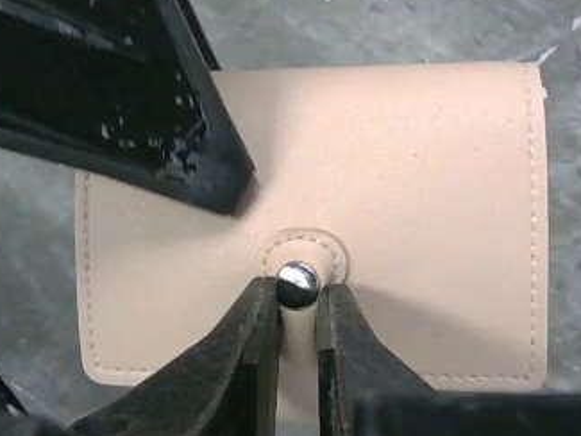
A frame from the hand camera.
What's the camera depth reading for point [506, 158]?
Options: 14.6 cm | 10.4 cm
14.6 cm

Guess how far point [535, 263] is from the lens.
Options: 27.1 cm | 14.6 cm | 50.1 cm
14.6 cm

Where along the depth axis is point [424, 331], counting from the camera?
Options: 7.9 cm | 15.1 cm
15.1 cm

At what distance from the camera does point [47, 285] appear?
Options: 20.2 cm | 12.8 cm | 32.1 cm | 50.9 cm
32.1 cm

